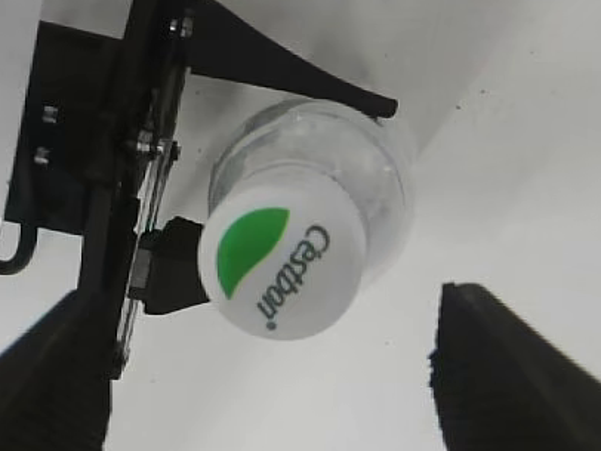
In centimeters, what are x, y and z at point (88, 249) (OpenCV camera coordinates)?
(-6.8, 0.8, 23.1)

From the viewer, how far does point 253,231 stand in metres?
0.137

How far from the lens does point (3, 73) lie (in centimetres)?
15.6

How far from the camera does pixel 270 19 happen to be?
30.4cm

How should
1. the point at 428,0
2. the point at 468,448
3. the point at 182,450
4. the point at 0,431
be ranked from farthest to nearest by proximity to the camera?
the point at 182,450 > the point at 428,0 > the point at 468,448 > the point at 0,431

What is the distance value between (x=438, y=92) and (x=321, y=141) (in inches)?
5.37

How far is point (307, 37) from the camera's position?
0.998 feet

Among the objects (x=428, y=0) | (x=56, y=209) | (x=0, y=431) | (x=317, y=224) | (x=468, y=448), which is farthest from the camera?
(x=428, y=0)

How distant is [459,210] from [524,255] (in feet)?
0.108

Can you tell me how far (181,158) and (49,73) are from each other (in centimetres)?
11.4

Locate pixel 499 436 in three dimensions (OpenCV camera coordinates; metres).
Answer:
(0.025, 0.027, 0.095)

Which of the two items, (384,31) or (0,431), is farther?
(384,31)

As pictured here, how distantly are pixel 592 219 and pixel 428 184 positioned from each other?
0.223 ft

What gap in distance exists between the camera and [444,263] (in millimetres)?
317

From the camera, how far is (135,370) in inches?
13.49

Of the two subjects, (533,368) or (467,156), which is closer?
(533,368)

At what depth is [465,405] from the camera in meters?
0.107

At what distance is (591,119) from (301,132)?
163 mm

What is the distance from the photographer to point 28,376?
0.089m

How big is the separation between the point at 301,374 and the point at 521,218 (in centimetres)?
11.9

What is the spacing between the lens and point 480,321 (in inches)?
4.05

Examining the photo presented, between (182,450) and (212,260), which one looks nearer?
(212,260)

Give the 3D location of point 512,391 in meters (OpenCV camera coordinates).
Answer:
(0.026, 0.020, 0.090)
